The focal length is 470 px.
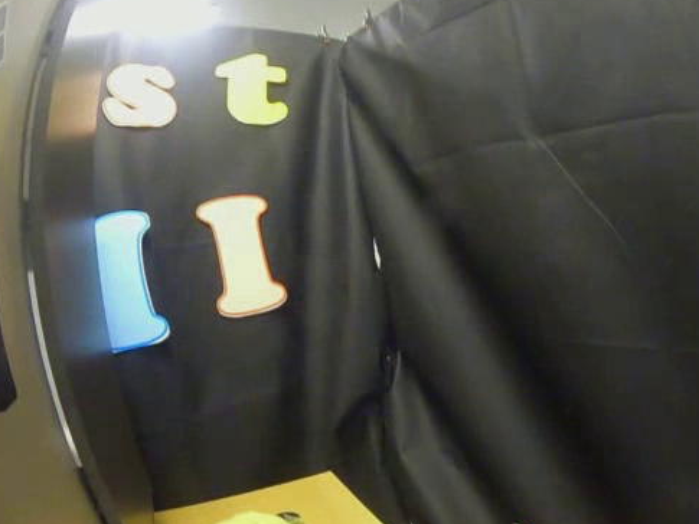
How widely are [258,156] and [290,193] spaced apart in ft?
0.40

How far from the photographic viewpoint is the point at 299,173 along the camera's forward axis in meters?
1.03

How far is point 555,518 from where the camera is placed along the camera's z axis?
582 millimetres

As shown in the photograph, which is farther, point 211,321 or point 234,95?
point 234,95

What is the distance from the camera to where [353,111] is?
1.07m

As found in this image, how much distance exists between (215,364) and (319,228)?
1.295ft

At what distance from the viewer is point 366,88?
100.7 centimetres

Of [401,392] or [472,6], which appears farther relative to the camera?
[401,392]

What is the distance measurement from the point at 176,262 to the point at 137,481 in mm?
468

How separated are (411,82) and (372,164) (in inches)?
8.76

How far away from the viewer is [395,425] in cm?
91.9

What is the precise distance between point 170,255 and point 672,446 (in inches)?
34.61

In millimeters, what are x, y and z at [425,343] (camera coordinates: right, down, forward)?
(144, 173, 842)

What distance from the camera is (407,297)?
34.97 inches

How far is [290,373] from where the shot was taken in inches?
35.92

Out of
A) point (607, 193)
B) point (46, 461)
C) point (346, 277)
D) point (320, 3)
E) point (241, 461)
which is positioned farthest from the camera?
point (320, 3)

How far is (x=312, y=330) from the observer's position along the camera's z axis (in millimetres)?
948

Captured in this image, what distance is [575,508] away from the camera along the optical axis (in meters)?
0.56

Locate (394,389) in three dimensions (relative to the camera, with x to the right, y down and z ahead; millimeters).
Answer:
(95, 311, 951)

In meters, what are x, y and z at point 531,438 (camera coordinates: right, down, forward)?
(0.293, 0.316, 0.645)

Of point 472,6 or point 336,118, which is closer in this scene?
point 472,6

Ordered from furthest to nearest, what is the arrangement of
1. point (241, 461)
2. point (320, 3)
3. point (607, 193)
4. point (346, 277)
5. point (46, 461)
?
1. point (320, 3)
2. point (346, 277)
3. point (241, 461)
4. point (607, 193)
5. point (46, 461)

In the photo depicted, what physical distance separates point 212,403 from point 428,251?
0.52 meters
